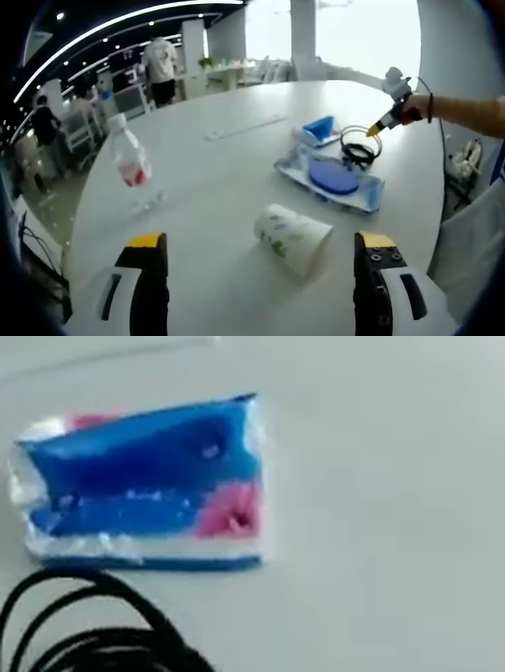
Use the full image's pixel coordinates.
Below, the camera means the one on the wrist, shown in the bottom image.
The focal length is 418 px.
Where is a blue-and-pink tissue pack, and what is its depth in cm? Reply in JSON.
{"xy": [144, 484], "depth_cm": 20.9}
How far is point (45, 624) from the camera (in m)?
0.194
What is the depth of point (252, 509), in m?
0.197
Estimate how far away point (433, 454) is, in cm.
20.0
